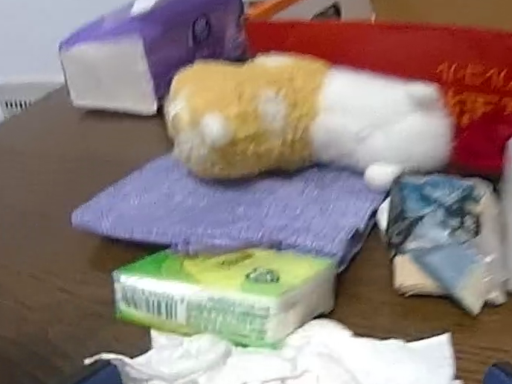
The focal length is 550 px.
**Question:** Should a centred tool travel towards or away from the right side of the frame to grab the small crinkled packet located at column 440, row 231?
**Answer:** Towards.

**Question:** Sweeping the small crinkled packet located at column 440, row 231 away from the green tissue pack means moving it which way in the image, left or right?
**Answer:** Right.

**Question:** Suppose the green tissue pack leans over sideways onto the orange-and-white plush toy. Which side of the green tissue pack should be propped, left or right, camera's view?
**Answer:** Right.

